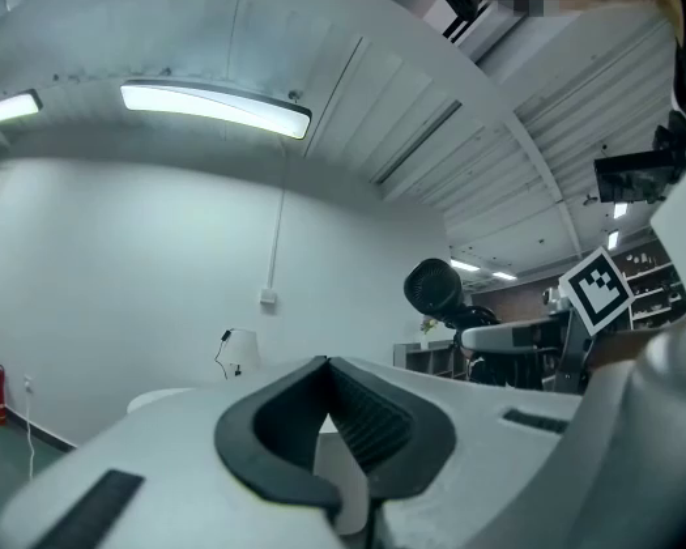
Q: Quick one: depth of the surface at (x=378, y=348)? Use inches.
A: 58.4
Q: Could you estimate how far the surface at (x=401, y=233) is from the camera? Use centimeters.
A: 192.3
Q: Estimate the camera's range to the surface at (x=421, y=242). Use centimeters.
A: 204.4
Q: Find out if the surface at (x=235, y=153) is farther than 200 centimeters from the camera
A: No
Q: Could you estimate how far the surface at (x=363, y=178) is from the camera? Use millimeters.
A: 1872
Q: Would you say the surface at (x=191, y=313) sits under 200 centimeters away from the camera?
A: Yes
